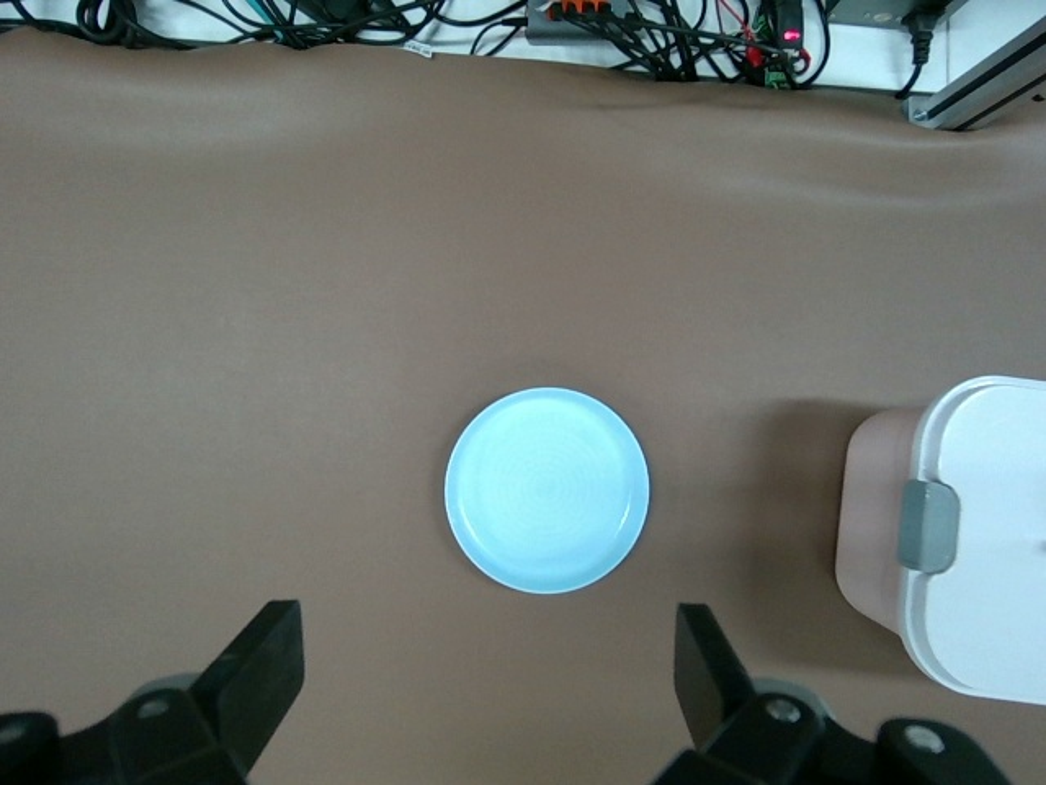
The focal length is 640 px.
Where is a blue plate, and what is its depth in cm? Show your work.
Location: (548, 489)
Endpoints: (547, 388), (547, 594)
Apparent size = 594 - 388 = 206 px
Actual size ≈ 18.7 cm
Distance = focal length × actual size / apparent size = 640 × 18.7 / 206 = 58.1 cm
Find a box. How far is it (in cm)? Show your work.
Location: (981, 542)
Endpoints: (940, 396), (940, 684)
Apparent size = 684 - 396 = 288 px
Actual size ≈ 21.2 cm
Distance = focal length × actual size / apparent size = 640 × 21.2 / 288 = 47.1 cm
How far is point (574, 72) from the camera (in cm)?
61.4
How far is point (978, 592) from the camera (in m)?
0.458
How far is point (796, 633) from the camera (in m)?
0.604
